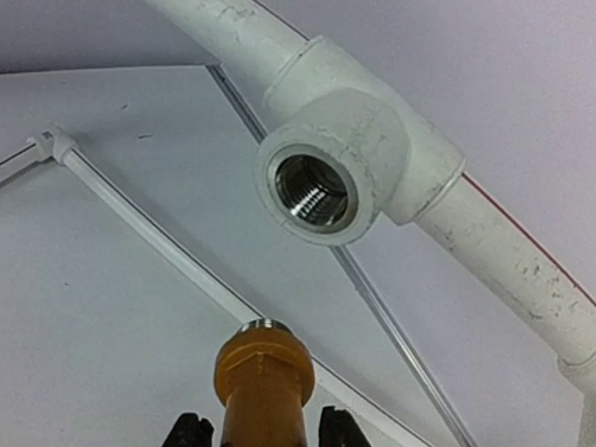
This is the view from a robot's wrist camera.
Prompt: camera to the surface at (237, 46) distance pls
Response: approx. 6.3 inches

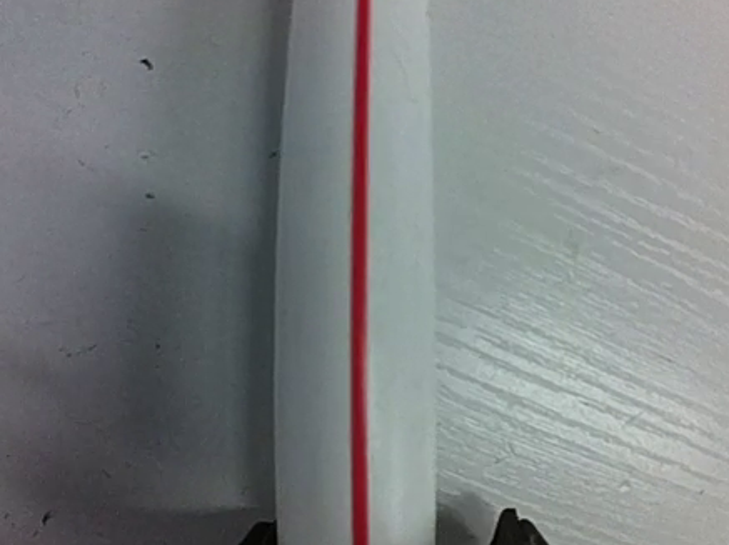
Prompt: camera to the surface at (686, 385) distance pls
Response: approx. 4.1 inches

